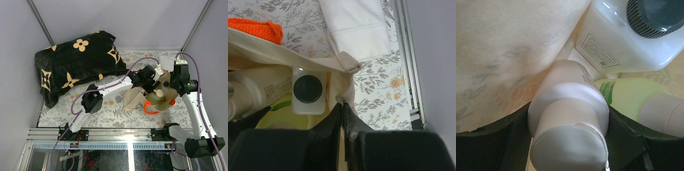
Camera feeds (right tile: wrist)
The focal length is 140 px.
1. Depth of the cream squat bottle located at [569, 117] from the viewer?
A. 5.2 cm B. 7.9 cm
B
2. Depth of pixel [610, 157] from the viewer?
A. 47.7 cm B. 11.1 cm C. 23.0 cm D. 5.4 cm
B
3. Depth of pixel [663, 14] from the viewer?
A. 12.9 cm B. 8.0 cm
B
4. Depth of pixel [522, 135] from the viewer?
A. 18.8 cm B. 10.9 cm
B
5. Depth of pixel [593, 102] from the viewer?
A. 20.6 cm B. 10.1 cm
B
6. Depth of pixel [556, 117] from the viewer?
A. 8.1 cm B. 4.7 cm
A
